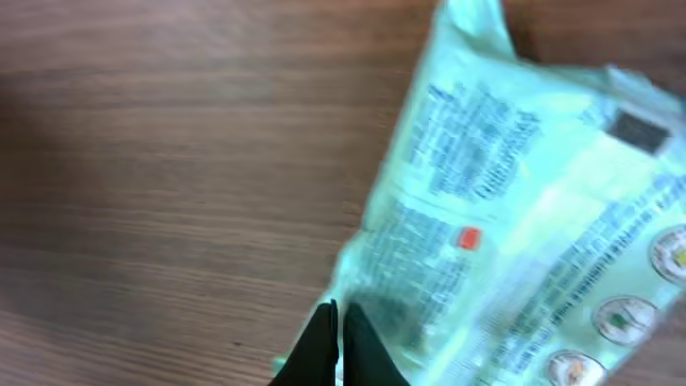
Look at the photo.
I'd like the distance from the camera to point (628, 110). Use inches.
2.8
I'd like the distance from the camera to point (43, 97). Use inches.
5.2
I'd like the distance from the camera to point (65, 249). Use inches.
6.2
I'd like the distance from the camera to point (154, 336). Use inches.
6.4
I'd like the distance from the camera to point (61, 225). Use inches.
6.0
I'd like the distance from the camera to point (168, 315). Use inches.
6.1
